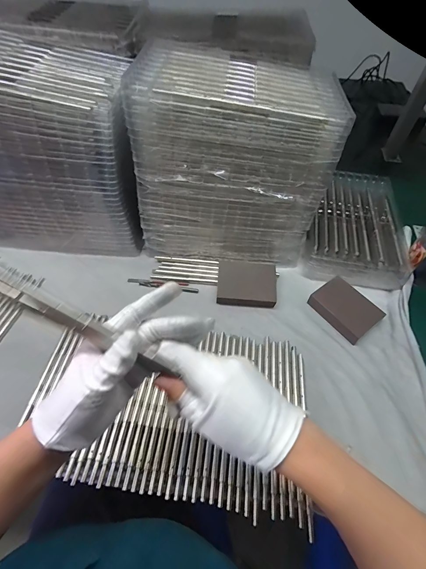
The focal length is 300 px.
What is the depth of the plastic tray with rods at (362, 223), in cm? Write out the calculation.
Opposite edges: (357, 173), (357, 286)
Actual size ≈ 21.7 cm
Size in the image = 286 - 173 = 113 px
Distance = focal length × actual size / size in the image = 300 × 21.7 / 113 = 57.6 cm
